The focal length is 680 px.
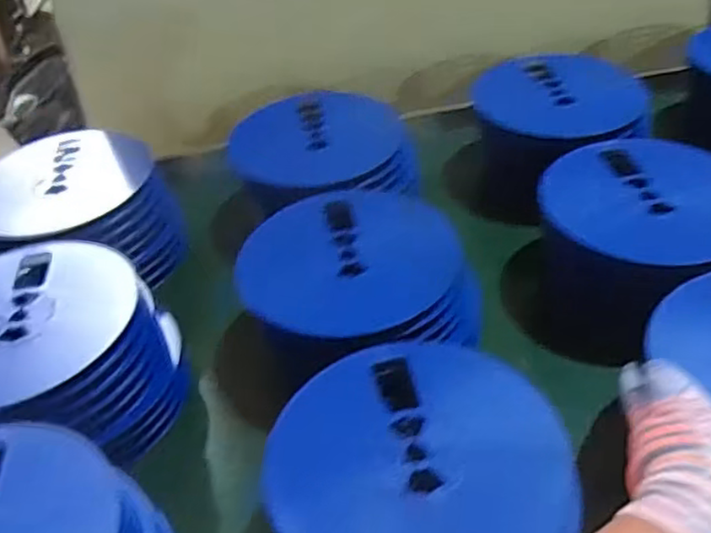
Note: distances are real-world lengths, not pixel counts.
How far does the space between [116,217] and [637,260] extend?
1.484 ft

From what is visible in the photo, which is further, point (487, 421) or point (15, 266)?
point (15, 266)

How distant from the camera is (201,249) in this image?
0.707 m

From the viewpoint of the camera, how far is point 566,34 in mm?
1160

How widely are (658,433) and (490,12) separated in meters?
0.928

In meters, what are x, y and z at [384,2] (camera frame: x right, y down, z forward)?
(0.045, -0.415, 1.058)

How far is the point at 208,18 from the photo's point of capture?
898 millimetres

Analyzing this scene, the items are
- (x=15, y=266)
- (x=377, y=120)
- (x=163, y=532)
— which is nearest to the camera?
(x=163, y=532)

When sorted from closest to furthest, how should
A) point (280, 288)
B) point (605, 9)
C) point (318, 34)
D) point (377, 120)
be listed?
point (280, 288)
point (377, 120)
point (318, 34)
point (605, 9)

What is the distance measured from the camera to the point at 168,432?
545mm

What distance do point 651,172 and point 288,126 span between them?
359 mm

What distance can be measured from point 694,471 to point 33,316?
1.493 feet

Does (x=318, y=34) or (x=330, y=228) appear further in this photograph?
(x=318, y=34)

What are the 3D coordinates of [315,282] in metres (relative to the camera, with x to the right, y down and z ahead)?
(-0.031, 0.012, 0.516)

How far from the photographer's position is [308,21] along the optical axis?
1.004 m

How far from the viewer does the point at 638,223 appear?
0.545m

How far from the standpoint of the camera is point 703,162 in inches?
22.66

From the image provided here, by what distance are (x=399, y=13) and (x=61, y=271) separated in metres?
0.723

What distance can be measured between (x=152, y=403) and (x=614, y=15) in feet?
3.341

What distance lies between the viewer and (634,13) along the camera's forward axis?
1.150 m

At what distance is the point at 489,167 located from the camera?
28.40 inches

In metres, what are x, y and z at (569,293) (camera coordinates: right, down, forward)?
(0.175, 0.022, 0.547)

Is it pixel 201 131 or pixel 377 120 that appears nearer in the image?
pixel 377 120
